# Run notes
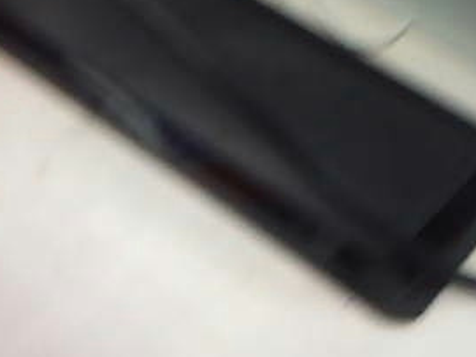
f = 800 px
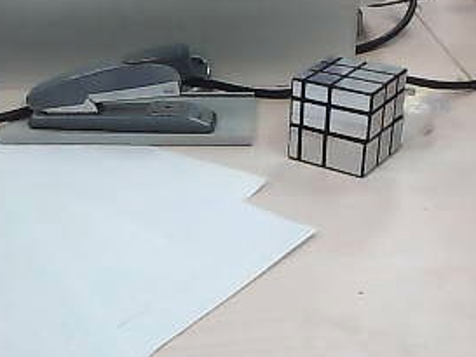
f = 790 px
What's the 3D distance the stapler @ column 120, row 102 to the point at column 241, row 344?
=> The actual distance between the stapler @ column 120, row 102 and the point at column 241, row 344 is close to 26.6cm.
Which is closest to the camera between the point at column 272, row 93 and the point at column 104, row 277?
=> In the comparison between the point at column 272, row 93 and the point at column 104, row 277, the closer to the camera is the point at column 104, row 277.
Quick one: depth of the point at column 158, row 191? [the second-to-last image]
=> Relative to the camera, the point at column 158, row 191 sits at a depth of 29.7cm.
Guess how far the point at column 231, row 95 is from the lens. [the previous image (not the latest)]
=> The point at column 231, row 95 appears at a camera distance of 32.8cm.
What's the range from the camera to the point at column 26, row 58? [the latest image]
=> The photo places the point at column 26, row 58 at a depth of 66.3cm.
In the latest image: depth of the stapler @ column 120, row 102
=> Measured from the camera, the stapler @ column 120, row 102 is 57.7cm away.
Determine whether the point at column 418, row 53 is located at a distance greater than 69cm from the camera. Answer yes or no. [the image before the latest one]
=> no
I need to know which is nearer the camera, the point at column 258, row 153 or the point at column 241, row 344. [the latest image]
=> In the depth comparison of the point at column 258, row 153 and the point at column 241, row 344, the closer one is the point at column 241, row 344.
